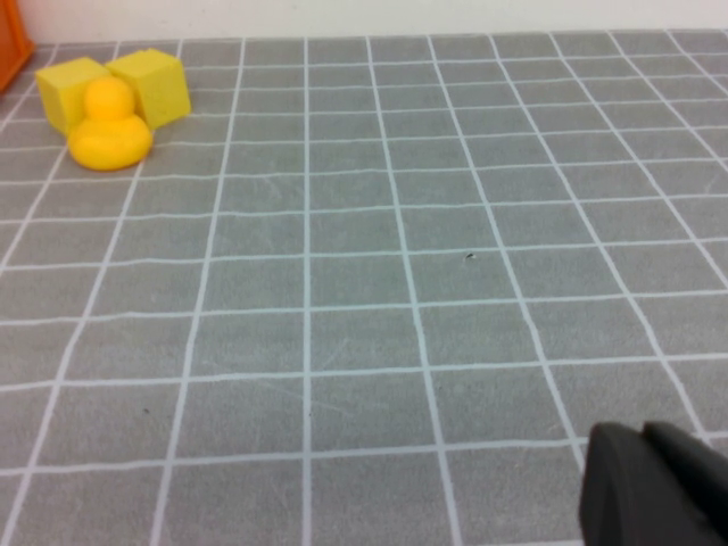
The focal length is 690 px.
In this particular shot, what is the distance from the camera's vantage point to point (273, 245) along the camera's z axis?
359 millimetres

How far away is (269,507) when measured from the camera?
24.4cm

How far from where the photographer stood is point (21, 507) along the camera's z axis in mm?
242

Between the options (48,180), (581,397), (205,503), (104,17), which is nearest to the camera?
(205,503)

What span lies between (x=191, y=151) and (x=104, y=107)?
55 millimetres

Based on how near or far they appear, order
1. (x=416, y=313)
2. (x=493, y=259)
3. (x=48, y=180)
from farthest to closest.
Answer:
1. (x=48, y=180)
2. (x=493, y=259)
3. (x=416, y=313)

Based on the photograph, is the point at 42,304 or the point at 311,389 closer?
the point at 311,389

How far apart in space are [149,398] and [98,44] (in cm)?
38.4

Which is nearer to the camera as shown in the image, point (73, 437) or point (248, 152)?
point (73, 437)

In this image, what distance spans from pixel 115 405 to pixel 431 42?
1.348 ft

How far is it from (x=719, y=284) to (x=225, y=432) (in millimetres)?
245

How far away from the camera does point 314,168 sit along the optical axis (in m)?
0.418

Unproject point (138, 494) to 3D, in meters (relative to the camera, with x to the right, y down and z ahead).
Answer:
(-0.079, 0.073, 0.247)

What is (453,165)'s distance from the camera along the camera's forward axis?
423 mm

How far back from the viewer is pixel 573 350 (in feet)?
1.000

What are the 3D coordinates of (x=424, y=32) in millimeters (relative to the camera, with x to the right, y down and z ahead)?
(52, -213, 577)

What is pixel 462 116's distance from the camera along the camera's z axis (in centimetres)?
47.3

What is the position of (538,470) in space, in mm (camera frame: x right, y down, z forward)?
(66, 68, 258)

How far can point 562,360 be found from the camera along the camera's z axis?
30.0cm

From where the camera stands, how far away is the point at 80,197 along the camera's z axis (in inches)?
15.39

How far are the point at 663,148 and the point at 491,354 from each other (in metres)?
0.226

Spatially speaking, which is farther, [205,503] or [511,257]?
[511,257]

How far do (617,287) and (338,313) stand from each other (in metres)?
0.137
